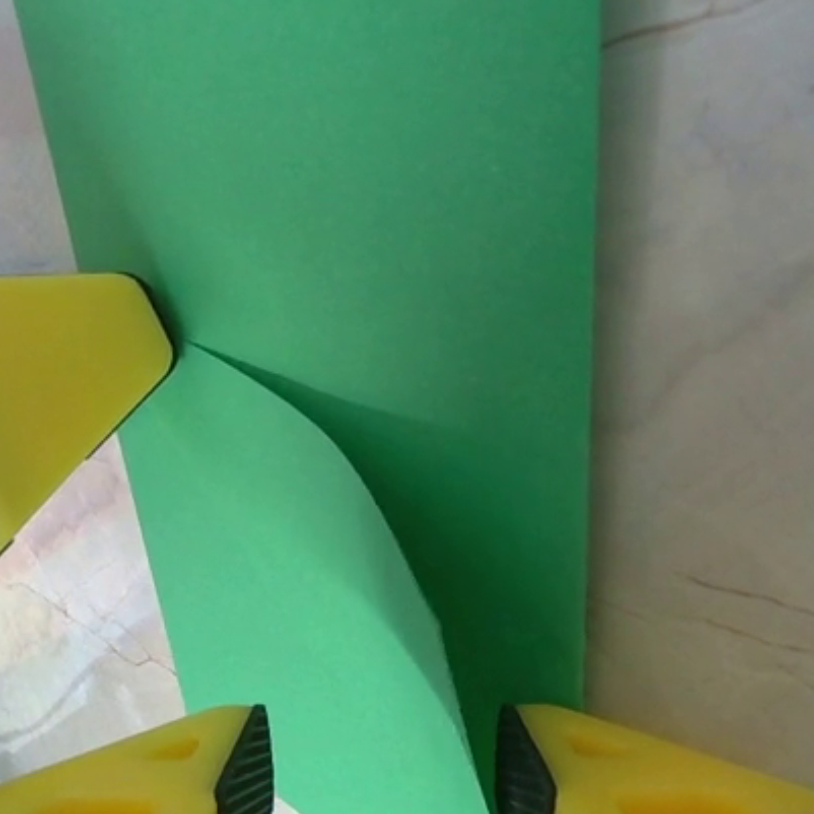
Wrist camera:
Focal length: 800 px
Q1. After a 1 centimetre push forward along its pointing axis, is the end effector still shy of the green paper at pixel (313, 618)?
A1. Yes.

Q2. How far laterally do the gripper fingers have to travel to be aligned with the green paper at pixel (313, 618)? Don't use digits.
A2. Left: one centimetre.

